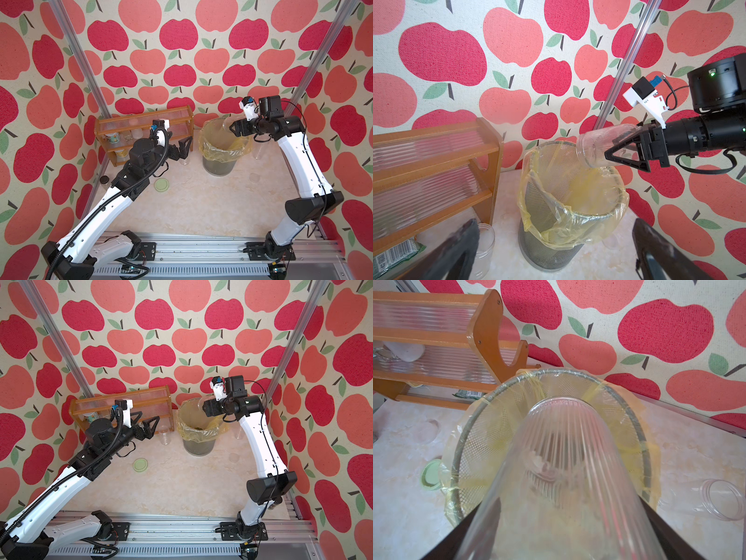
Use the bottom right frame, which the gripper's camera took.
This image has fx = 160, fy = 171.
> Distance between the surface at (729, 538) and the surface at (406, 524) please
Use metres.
~0.788 metres
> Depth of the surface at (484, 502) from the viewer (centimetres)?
I'd say 7.0 centimetres.
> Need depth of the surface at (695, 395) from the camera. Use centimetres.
Close to 45.0 centimetres.
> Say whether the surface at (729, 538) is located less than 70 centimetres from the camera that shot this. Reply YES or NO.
YES.
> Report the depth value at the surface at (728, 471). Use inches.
Around 16.0 inches.
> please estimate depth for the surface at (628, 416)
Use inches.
I'd say 7.9 inches.
